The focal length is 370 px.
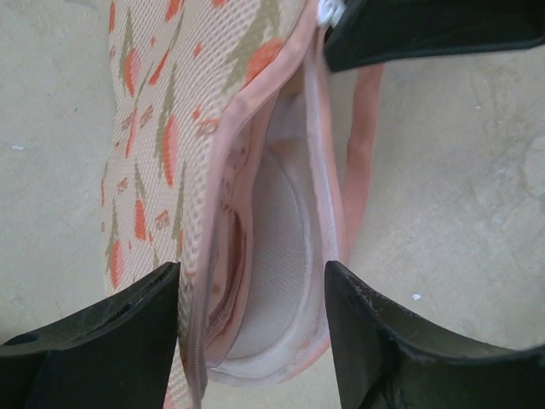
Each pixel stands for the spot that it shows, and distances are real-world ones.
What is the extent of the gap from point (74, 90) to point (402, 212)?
0.257 meters

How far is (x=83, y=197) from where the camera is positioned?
274 mm

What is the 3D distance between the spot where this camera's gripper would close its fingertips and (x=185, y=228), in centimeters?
3.4

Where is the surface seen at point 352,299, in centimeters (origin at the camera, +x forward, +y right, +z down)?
(10.1, 2.2, 2.6)

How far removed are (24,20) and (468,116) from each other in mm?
331

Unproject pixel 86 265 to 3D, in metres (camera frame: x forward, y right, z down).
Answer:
(0.277, -0.142, 0.046)

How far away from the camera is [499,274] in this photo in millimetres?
269

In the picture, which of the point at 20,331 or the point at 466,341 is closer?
the point at 466,341

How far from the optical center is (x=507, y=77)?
10.20 inches

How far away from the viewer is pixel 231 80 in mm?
134

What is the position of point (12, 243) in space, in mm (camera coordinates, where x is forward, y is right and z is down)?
(278, -200, 30)

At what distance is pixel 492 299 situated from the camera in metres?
0.270

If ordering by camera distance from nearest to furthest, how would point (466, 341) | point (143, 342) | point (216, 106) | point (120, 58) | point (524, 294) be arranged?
point (466, 341), point (143, 342), point (216, 106), point (120, 58), point (524, 294)

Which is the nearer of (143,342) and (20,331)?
(143,342)

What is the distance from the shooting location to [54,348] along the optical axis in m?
0.063

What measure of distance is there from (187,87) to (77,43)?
17.3cm

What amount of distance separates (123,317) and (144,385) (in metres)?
0.026

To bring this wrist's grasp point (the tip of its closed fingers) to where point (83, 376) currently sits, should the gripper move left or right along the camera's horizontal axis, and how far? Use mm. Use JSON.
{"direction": "left", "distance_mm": 28}

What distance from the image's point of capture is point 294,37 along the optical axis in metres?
0.139

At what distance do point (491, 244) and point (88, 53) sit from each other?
32.7 centimetres

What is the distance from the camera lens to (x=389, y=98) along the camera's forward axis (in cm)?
26.3

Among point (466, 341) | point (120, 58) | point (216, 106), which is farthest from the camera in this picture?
point (120, 58)

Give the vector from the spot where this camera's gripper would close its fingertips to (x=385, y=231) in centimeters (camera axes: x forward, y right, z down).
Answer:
(12.1, 9.0, -0.6)

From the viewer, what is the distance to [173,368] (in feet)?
0.425

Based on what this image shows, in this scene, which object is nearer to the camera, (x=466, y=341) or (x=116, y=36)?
(x=466, y=341)

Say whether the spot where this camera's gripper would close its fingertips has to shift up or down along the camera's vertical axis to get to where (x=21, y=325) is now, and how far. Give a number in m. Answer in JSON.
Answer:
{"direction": "down", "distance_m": 0.069}

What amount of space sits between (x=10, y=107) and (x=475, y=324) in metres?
0.384
